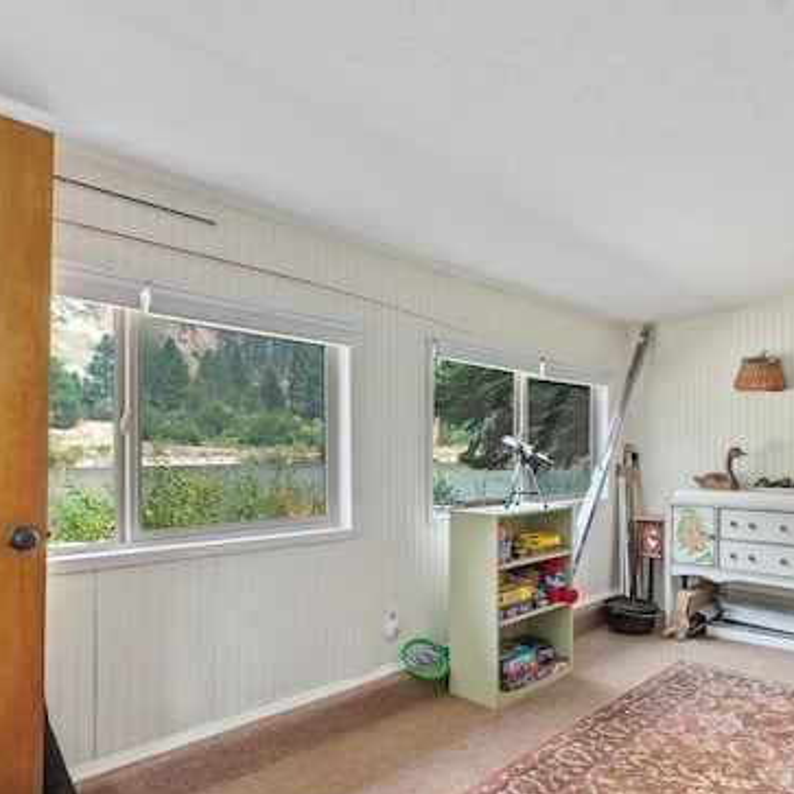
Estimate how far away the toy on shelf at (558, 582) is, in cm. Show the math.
Edges: (560, 559), (560, 603)
Physical size ≈ 22.3 cm
Apparent size = 603 - 559 = 44 px
Focal length ≈ 620 px
Distance = focal length × physical size / apparent size = 620 × 22.3 / 44 = 314.2 cm
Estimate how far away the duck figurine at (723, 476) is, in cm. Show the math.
Edges: (702, 489), (746, 452)
Physical size ≈ 35.6 cm
Apparent size = √((746 - 702)² + (489 - 452)²) = 57 px
Distance = focal length × physical size / apparent size = 620 × 35.6 / 57 = 387.2 cm
